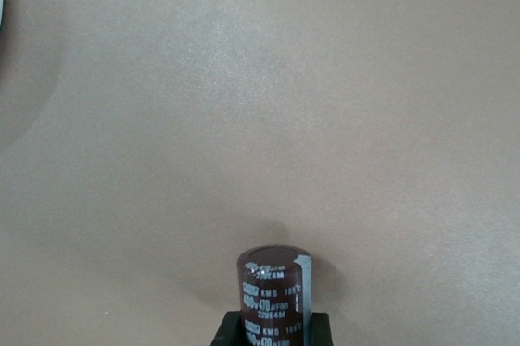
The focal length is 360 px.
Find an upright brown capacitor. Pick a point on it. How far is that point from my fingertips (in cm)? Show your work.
Where the fingertips would meet: at (276, 345), depth ≈ 16.4 cm
Upright brown capacitor: at (273, 309), depth ≈ 13.5 cm
Forward = object depth - fingertip depth = 13.5 - 16.4 = -2.9 cm
Right of the fingertips ≈ 0.1 cm
Down from the fingertips ≈ -2.5 cm
Total distance = sqrt(forward^2 + right^2 + down^2) = sqrt((-2.9)^2 + 0.1^2 + (-2.5)^2) = 3.8 cm
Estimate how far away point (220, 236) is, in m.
0.18
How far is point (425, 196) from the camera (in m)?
0.17
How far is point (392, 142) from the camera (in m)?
0.17
